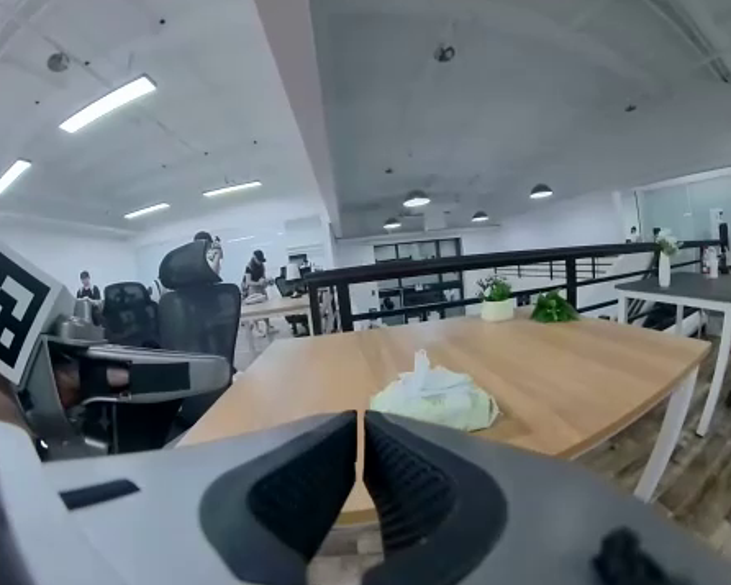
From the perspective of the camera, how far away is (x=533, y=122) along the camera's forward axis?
350.2cm

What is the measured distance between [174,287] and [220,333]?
1.106 feet

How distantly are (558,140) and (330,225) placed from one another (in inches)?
213.22

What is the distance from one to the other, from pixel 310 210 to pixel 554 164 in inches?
224.76

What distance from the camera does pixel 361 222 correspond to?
6.816 metres

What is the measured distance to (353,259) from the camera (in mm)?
7409

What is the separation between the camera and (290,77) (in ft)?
3.754

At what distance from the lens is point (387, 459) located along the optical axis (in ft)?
0.275

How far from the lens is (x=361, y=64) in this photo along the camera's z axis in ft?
7.941

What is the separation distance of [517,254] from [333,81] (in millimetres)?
3221

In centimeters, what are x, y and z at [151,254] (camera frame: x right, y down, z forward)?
(-509.8, -89.6, 474.9)

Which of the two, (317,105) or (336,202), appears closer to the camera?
(317,105)

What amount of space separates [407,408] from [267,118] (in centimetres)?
473.0

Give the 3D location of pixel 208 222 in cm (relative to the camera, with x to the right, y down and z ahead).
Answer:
(-358.8, -162.0, 498.2)

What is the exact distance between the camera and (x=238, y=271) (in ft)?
17.221

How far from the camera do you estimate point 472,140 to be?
4.238 metres

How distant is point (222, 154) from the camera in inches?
162.82

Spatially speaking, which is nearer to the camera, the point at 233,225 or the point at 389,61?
the point at 389,61

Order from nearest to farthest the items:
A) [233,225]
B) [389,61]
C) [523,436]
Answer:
1. [523,436]
2. [389,61]
3. [233,225]

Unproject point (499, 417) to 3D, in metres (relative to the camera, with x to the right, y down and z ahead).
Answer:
(0.215, 0.200, 0.348)

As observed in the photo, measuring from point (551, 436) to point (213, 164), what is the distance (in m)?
6.057

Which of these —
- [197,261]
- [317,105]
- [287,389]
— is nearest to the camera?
[287,389]

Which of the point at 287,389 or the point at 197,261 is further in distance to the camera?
the point at 197,261
